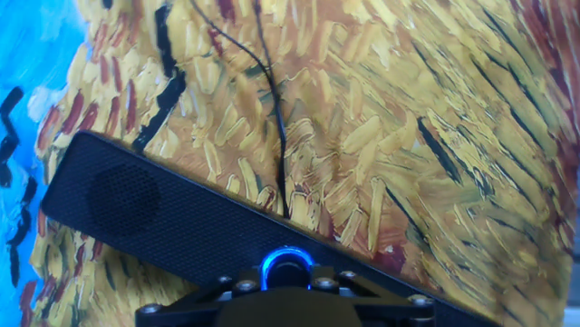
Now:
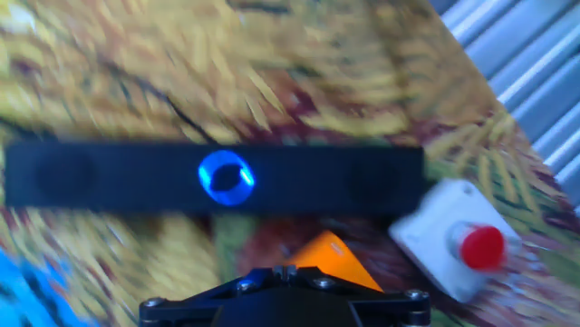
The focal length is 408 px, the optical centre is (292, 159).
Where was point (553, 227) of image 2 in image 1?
out of view
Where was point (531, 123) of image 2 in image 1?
out of view
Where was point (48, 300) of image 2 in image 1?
out of view
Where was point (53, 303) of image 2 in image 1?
out of view
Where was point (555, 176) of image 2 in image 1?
out of view
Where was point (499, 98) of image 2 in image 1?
out of view
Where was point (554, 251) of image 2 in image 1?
out of view
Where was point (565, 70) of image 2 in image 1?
out of view
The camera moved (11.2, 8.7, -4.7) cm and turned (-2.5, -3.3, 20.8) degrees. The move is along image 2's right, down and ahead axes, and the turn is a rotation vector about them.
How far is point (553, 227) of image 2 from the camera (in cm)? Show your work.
In image 1: out of view, so can't triangulate
Depth ≈ 39.5 cm
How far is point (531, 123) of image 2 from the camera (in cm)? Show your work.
In image 1: out of view, so can't triangulate
Depth ≈ 39.5 cm
